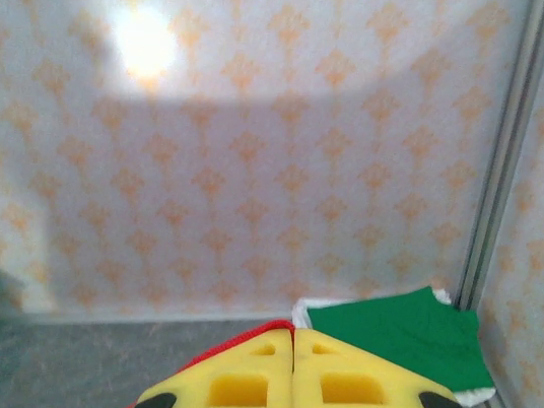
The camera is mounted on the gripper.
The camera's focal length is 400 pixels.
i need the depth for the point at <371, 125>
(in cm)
About 62.5 cm

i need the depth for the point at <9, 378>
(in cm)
About 70.5 cm

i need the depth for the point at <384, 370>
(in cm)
About 6.9 cm

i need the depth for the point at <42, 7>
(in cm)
About 56.4 cm

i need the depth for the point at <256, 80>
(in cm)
About 60.0 cm

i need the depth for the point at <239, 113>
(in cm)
About 62.6 cm

